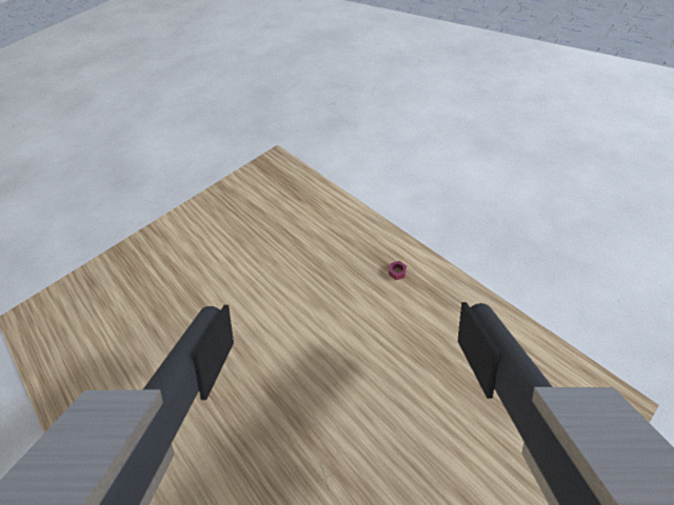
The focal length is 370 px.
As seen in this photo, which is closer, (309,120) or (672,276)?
(672,276)

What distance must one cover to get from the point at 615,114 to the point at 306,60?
28.2 cm

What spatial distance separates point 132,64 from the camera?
40.7cm

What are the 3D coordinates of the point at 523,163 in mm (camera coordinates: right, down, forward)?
(136, -65, 272)

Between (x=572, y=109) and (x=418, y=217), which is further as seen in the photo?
(x=572, y=109)

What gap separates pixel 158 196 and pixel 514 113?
29.1 cm

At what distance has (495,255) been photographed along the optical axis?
0.743ft

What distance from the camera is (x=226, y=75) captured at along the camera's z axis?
0.38 metres

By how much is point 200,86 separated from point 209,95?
0.80 inches

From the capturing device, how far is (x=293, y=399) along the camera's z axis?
0.18m

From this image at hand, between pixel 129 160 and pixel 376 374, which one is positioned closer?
pixel 376 374

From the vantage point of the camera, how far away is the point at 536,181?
26.0 cm

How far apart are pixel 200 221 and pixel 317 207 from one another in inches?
3.22

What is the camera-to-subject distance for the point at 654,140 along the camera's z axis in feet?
0.91

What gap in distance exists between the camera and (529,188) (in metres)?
0.26

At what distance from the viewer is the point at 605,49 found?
6.782ft

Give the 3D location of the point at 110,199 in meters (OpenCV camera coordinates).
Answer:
(-0.171, -0.040, 0.281)
